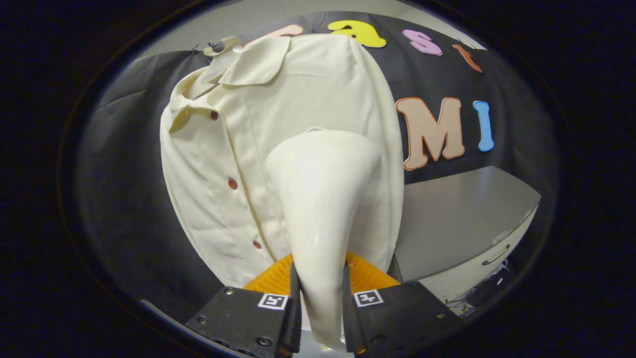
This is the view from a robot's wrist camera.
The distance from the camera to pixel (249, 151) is 0.164 m.
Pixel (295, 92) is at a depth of 0.146 m.
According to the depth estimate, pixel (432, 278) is 0.162 m from the camera.
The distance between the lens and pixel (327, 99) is 0.148 m.
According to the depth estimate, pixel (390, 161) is 0.166 m from the camera.
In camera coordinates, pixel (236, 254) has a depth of 0.225 m.
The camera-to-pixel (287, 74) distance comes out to 0.139 m.
